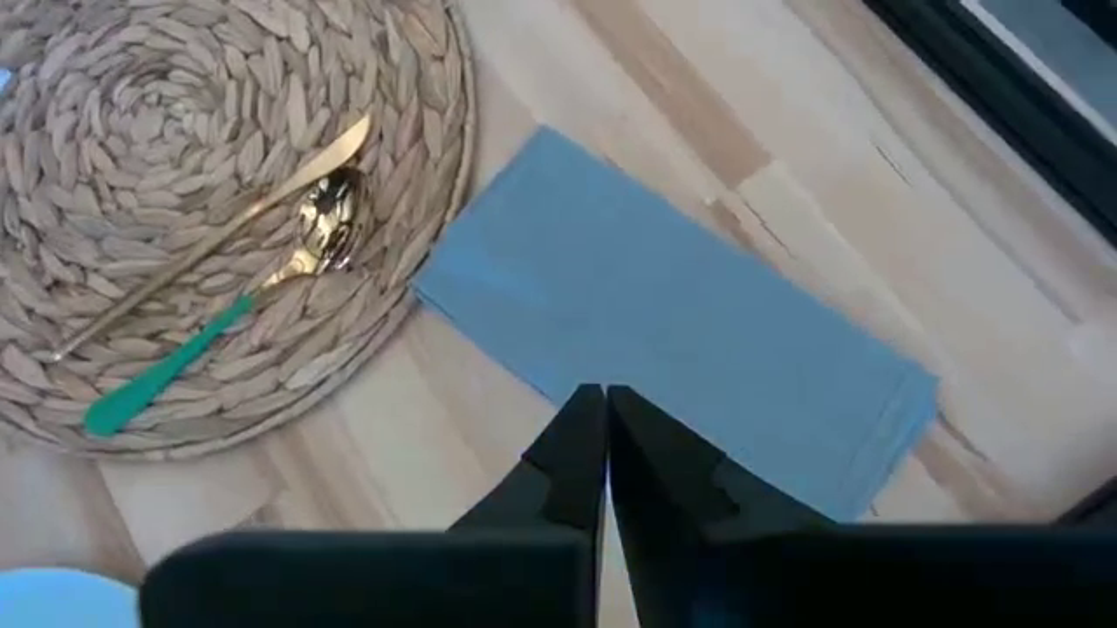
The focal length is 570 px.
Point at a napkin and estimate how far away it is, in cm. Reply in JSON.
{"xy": [596, 290], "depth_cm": 29.1}
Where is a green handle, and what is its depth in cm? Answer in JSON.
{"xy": [123, 403], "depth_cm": 30.0}
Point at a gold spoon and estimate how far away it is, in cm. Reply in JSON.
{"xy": [335, 217], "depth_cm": 30.8}
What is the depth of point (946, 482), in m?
0.26
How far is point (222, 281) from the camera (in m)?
0.31
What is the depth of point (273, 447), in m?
0.30
